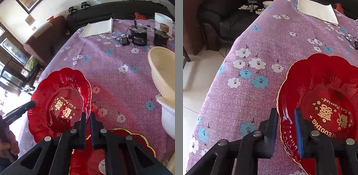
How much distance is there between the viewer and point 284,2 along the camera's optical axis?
0.349m

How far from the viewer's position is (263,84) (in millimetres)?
173

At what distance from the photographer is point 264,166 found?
119mm

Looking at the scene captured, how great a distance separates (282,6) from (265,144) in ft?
1.341

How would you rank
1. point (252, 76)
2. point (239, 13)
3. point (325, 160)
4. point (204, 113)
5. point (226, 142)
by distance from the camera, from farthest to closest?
1. point (239, 13)
2. point (252, 76)
3. point (204, 113)
4. point (226, 142)
5. point (325, 160)

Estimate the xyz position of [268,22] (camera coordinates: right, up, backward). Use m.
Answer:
(-0.009, 0.164, -0.257)

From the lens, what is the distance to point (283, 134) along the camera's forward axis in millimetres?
107

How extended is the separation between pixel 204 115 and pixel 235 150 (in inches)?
4.04

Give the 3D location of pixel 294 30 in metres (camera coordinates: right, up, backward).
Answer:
(0.059, 0.147, -0.265)

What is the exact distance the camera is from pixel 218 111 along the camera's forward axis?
14.5 centimetres

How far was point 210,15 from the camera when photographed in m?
0.779

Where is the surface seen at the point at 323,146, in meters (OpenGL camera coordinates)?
(0.032, -0.038, -0.060)

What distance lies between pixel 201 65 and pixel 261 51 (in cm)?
113.7

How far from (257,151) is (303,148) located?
2.9cm

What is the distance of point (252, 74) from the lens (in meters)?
0.176

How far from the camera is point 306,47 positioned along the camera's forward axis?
23.6 cm

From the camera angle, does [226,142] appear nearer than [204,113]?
Yes

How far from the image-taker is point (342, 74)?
0.562ft

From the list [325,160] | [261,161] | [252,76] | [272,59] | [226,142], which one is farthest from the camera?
[272,59]

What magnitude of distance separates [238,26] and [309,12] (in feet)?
2.206

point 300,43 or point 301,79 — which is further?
point 300,43

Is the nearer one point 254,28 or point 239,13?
point 254,28

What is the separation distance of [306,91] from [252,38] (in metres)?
0.147
